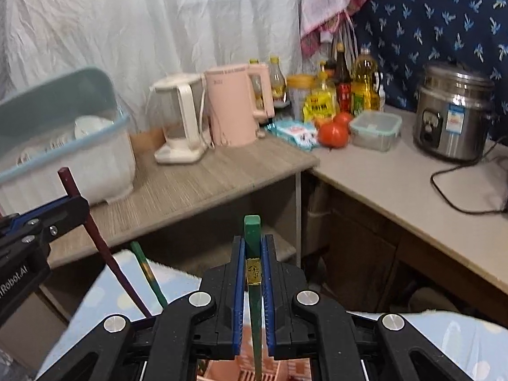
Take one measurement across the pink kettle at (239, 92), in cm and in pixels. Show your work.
Real size ≈ 23.6 cm
Edges: (236, 64), (245, 145)
Apparent size = √((245 − 236)² + (145 − 64)²) = 81 px
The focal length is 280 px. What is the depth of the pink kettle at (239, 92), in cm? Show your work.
Distance from the camera = focal length × real size / apparent size = 280 × 23.6 / 81 = 81.6 cm
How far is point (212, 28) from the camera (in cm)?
82.4
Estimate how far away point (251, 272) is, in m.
0.121
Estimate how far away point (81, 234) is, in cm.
50.5
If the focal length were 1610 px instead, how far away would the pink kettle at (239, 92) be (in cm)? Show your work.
Distance from the camera = focal length × real size / apparent size = 1610 × 23.6 / 81 = 469.1 cm
